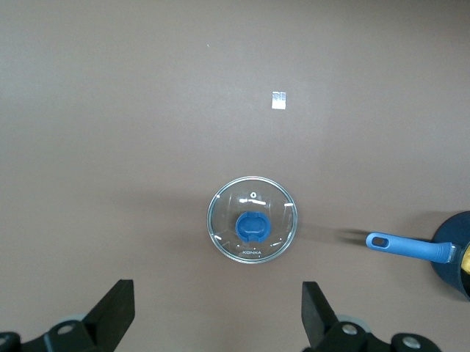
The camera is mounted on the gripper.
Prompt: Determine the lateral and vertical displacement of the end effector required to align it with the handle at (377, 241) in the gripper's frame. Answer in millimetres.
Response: 244 millimetres to the right, 69 millimetres down.

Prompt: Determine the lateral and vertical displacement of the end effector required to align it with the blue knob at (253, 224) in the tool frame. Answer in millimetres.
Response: 39 millimetres to the right, 47 millimetres down.

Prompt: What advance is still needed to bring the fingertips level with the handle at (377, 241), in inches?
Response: 11.9 inches.

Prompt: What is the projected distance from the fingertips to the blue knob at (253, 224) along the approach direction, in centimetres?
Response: 33.9 centimetres.

